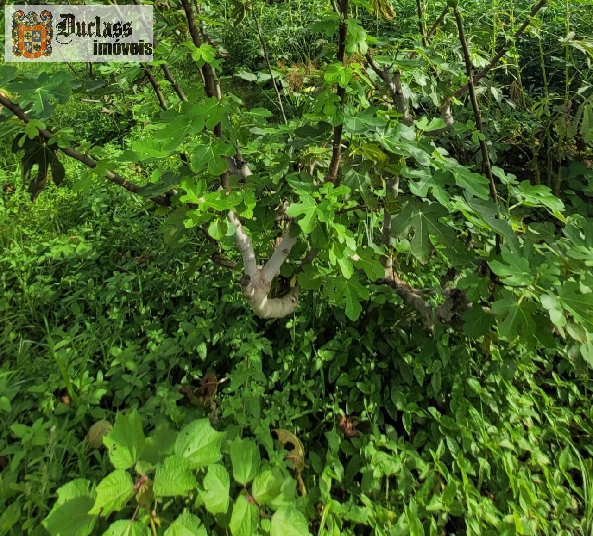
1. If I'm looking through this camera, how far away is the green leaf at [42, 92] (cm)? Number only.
143.3
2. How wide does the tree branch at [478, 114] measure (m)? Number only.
0.018
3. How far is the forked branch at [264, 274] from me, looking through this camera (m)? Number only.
1.817
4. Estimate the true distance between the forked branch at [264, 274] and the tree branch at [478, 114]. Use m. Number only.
0.886
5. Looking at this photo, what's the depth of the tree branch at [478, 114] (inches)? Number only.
63.6
